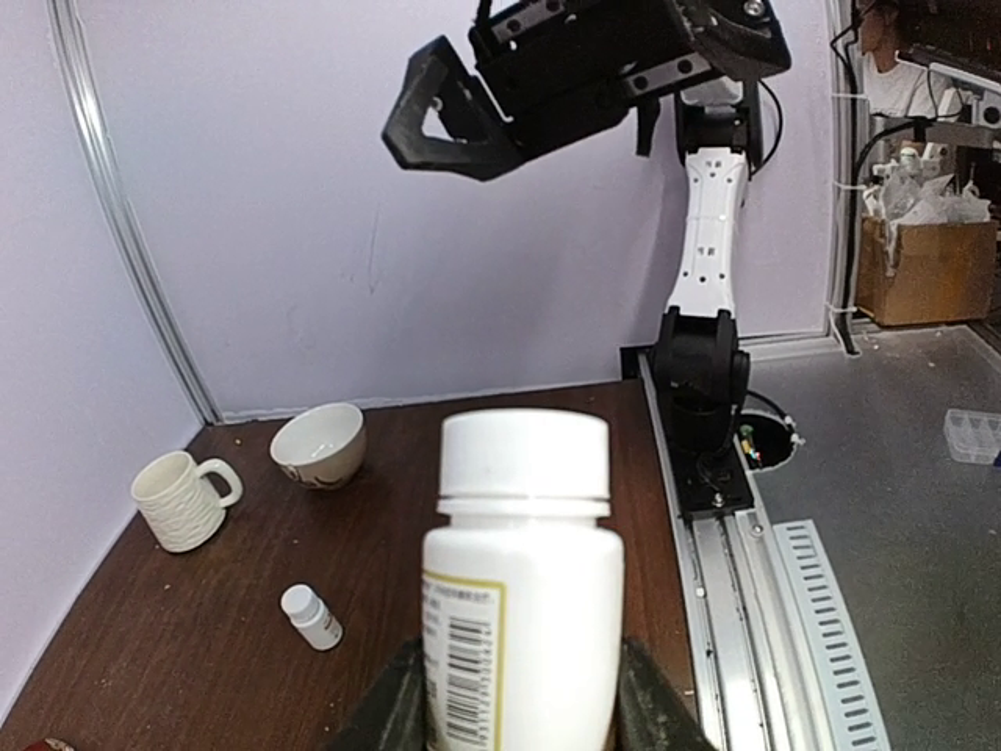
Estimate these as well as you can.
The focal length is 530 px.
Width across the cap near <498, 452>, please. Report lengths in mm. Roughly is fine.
12 mm.
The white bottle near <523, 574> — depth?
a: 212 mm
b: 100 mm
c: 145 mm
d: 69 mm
d: 69 mm
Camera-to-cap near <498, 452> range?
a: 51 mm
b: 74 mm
b: 74 mm
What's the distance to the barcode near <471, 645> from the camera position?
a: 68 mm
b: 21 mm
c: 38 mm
a: 68 mm
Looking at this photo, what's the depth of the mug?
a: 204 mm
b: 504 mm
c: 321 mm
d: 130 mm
b: 504 mm
